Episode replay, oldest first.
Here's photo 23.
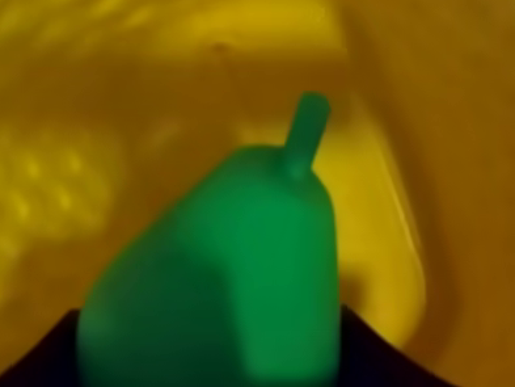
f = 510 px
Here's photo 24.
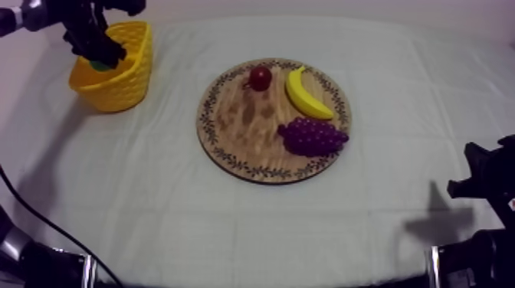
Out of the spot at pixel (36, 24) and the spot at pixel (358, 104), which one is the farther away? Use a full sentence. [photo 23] Of the spot at pixel (36, 24) and the spot at pixel (358, 104), the one sitting further away is the spot at pixel (358, 104).
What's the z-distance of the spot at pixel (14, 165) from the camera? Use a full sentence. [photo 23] Seen from the camera, the spot at pixel (14, 165) lies at a depth of 7.4 inches.
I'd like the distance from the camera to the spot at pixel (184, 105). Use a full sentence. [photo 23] The distance between the lens and the spot at pixel (184, 105) is 9.0 inches.
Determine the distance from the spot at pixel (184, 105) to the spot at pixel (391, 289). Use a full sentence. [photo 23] The straight-line distance between the spot at pixel (184, 105) and the spot at pixel (391, 289) is 5.0 inches.
